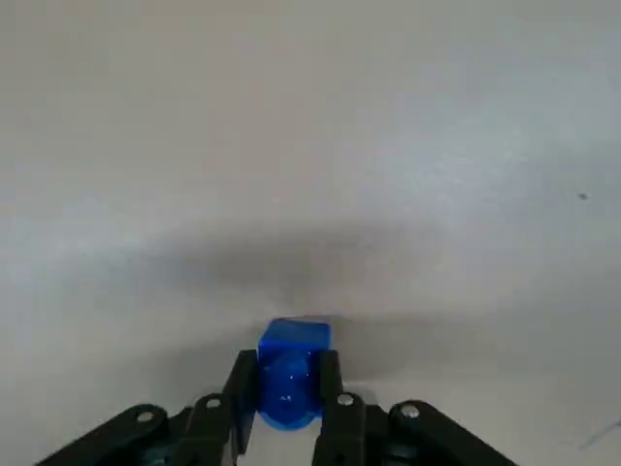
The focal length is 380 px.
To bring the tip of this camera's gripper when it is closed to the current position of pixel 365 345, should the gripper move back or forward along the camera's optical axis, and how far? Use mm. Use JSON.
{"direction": "forward", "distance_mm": 34}

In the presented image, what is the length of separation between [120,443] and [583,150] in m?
0.215

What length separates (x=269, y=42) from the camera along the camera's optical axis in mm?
187

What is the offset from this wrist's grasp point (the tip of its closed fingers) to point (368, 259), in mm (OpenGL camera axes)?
(37, 42, -32)

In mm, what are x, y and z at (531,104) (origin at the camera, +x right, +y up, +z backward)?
(104, 62, -177)

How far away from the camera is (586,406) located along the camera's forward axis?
181 mm

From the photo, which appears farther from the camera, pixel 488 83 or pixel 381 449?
pixel 488 83

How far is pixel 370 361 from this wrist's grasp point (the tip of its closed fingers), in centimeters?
5.2

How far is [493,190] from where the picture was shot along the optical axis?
0.180 m

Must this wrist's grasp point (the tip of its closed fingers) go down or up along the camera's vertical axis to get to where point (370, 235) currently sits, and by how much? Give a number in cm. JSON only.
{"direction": "up", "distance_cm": 5.4}

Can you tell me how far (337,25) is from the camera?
18.3cm

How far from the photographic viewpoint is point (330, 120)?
0.610 feet

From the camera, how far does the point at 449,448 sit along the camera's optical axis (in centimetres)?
8.6

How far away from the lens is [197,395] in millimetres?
199

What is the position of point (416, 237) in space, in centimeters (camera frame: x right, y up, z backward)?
(5.2, -0.1, -18.5)

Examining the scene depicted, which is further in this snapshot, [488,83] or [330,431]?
[488,83]

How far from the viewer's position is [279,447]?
0.194m

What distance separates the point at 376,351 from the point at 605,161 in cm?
14.1

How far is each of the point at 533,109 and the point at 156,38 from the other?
190mm

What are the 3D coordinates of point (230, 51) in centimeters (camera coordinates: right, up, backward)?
(-4.1, 9.2, -18.9)

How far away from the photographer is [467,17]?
0.178 meters

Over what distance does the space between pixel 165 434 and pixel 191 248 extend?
107mm

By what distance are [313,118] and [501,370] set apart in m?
0.155

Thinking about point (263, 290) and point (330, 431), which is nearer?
point (330, 431)

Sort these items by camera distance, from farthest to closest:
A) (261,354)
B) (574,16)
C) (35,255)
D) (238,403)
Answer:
1. (35,255)
2. (574,16)
3. (261,354)
4. (238,403)

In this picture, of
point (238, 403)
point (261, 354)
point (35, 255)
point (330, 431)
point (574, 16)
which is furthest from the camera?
point (35, 255)

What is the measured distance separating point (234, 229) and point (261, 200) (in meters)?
0.021
